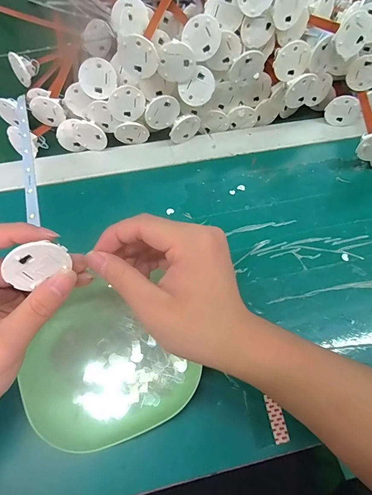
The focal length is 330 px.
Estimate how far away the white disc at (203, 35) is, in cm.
32.0
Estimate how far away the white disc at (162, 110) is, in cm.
36.0
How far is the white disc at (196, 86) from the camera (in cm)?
35.3
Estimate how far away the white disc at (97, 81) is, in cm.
34.7
